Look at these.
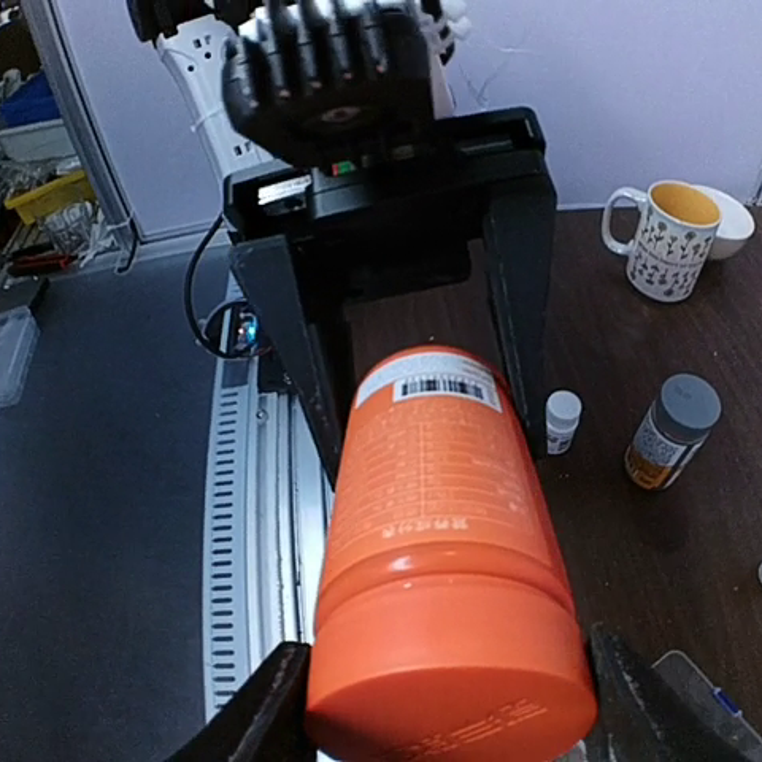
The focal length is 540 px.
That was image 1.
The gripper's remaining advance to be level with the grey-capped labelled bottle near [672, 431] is 272mm.
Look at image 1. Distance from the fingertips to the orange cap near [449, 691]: 26mm.
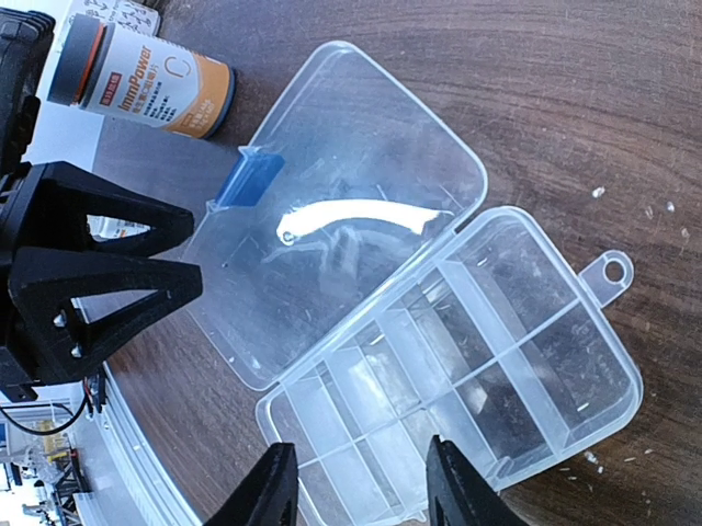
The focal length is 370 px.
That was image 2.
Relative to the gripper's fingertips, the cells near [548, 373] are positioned 53mm right, 21mm up and 9mm forward.
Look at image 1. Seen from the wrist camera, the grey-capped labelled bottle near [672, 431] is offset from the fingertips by 173mm right.
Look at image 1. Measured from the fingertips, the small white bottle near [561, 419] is 357mm away.
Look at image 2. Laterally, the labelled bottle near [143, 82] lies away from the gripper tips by 115mm left.
